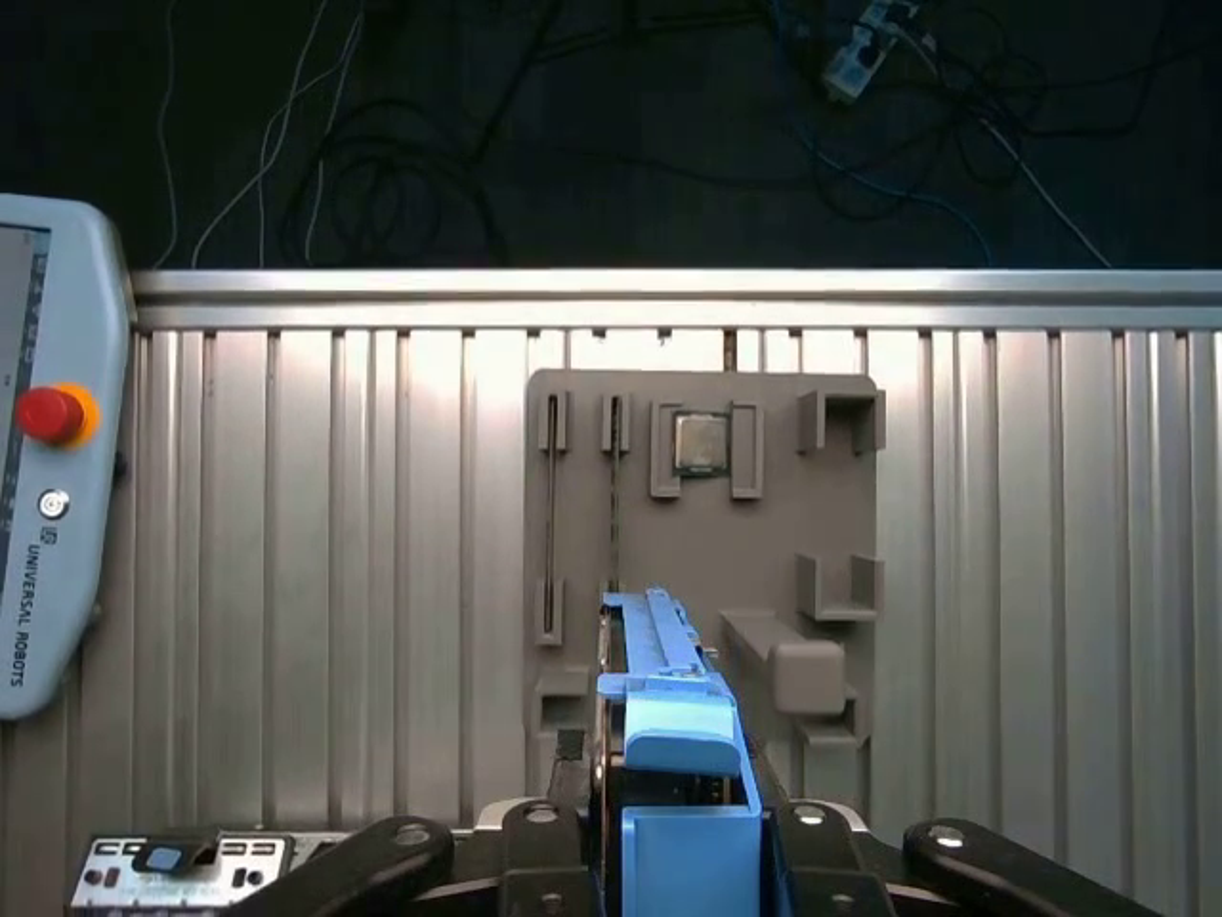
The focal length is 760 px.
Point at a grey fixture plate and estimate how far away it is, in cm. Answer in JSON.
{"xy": [573, 497], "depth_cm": 44.6}
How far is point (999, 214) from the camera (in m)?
1.28
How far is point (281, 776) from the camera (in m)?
0.45
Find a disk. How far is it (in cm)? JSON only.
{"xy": [673, 723], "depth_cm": 11.8}
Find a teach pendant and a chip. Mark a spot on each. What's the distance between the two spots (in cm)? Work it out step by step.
Teach pendant: pixel (39, 537), depth ~ 41.9 cm
Chip: pixel (699, 444), depth ~ 43.9 cm
Difference across the image ~ 37.6 cm
Depth difference = 43.9 - 41.9 = 2.0 cm
Total distance = sqrt(difference across the image**2 + depth difference**2) = sqrt(37.6**2 + 2.0**2) = 37.7 cm
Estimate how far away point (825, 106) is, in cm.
128.2
